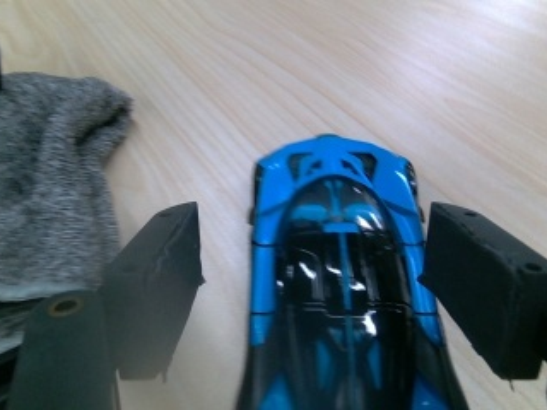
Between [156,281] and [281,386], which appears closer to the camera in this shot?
[156,281]

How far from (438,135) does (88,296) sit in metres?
0.18

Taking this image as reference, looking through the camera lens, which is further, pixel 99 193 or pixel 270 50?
pixel 270 50

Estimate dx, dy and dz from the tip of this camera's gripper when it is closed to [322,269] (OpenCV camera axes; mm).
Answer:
(4, 14, 4)

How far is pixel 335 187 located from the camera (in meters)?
0.15

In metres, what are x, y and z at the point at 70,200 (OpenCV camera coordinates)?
(-0.081, -0.002, 0.151)

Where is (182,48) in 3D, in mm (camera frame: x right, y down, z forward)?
(-61, -105, 249)

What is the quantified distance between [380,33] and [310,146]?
0.13 meters

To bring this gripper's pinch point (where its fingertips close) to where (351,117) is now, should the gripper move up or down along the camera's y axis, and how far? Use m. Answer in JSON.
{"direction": "up", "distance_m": 0.054}

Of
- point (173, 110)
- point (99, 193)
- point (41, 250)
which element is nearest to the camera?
point (41, 250)

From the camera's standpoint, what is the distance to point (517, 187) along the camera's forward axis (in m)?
0.17

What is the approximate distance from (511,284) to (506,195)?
0.12m

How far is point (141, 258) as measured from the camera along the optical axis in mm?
71

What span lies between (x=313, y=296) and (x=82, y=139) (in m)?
0.14

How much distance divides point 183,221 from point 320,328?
0.05m

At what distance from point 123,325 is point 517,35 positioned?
0.28m

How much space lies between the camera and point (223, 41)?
0.819 ft

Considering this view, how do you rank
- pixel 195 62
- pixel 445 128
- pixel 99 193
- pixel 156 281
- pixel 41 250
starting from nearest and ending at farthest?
pixel 156 281
pixel 41 250
pixel 99 193
pixel 445 128
pixel 195 62

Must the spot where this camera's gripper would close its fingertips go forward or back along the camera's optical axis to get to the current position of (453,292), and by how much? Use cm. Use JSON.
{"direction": "back", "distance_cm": 2.7}

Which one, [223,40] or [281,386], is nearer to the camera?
[281,386]

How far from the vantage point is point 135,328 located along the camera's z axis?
0.217ft

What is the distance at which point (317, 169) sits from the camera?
154 millimetres

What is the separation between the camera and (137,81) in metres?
0.23

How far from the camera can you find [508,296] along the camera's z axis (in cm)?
6.7

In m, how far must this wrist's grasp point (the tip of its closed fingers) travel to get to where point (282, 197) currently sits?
0.04

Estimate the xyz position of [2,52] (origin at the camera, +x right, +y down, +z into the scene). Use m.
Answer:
(-0.190, -0.107, 0.262)

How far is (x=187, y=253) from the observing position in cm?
8.7
